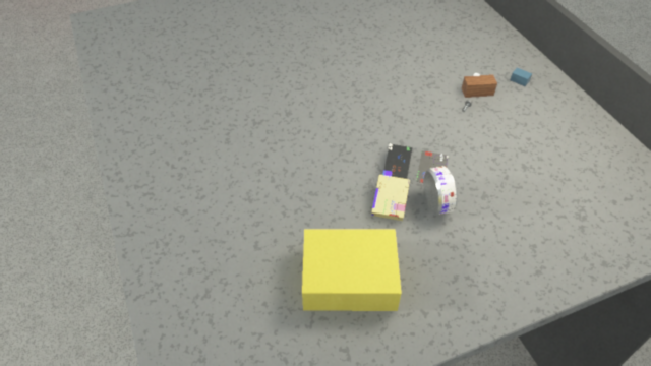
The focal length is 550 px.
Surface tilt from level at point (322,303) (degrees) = 90°
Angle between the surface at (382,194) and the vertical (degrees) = 73°
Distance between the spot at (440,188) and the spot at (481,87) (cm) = 36.9 centimeters
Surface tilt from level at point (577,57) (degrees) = 90°
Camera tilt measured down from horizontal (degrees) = 49°
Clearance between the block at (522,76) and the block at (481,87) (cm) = 5.5 centimeters
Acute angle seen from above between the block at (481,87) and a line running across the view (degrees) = 6°
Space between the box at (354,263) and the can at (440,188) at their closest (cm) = 10.1 centimeters
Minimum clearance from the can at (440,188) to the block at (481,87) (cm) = 28.1 centimeters
